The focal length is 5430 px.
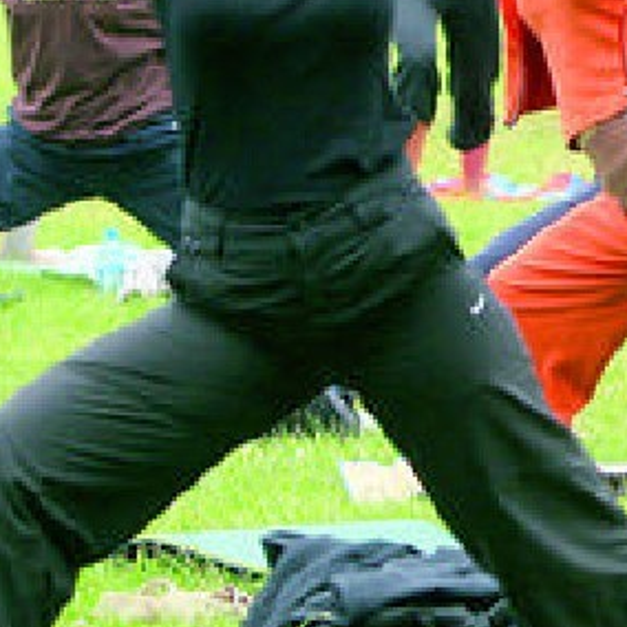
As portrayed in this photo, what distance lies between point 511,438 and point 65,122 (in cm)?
761

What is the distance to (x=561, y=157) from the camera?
1214 inches

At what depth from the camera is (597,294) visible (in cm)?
1280

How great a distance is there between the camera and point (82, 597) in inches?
507

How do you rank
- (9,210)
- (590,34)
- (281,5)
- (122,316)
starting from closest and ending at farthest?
(281,5), (590,34), (9,210), (122,316)

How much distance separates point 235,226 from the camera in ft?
30.4

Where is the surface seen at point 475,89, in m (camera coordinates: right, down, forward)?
(0.78, -1.07, 26.03)

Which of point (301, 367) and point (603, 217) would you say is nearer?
point (301, 367)

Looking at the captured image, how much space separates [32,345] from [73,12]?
3.72 m

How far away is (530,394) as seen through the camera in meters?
9.32

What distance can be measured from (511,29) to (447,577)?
1972mm

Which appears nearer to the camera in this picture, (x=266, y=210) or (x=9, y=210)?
(x=266, y=210)

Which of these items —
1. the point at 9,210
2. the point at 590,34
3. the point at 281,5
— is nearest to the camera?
the point at 281,5

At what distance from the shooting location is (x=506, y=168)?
30.1 meters

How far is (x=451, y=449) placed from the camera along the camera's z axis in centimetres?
929

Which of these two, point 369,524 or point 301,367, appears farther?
point 369,524

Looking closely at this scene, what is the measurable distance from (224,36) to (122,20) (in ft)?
25.5

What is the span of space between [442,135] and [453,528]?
23.1 m

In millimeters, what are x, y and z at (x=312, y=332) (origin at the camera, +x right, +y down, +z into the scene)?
(-2, 32, 9279)

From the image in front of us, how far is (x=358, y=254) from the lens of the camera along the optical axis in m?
9.17

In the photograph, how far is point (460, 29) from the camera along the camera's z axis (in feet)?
83.9

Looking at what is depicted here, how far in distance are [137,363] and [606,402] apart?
343 inches

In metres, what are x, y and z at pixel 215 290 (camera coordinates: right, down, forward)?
(-0.17, -0.04, 9.28)
